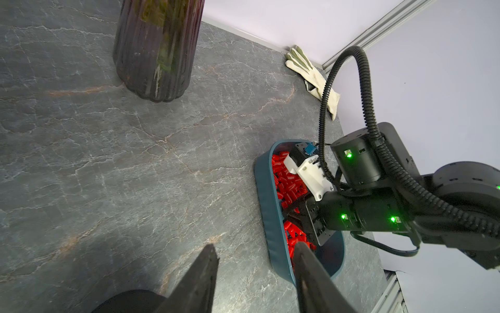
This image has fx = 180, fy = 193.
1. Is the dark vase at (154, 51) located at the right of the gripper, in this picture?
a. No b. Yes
a
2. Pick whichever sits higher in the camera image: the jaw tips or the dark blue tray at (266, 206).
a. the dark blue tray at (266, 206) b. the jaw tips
a
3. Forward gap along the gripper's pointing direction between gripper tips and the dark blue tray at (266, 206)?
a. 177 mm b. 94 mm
a
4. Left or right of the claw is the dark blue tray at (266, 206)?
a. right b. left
a
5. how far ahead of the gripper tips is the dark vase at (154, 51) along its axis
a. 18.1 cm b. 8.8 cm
a
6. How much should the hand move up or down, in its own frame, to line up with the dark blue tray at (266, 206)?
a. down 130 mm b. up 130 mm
a
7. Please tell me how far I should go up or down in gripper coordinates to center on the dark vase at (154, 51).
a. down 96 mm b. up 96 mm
b
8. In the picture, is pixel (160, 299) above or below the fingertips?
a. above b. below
b
